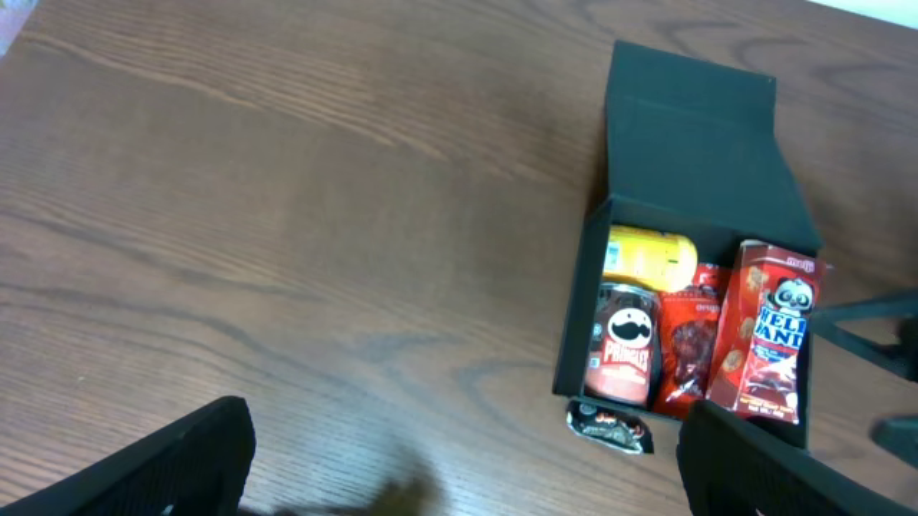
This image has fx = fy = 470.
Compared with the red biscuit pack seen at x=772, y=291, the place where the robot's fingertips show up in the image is lower.
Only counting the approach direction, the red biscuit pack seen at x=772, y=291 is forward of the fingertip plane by 11 inches.
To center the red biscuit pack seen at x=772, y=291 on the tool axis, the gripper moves 11 inches right and 5 inches down.
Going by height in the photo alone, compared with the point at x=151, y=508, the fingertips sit higher.
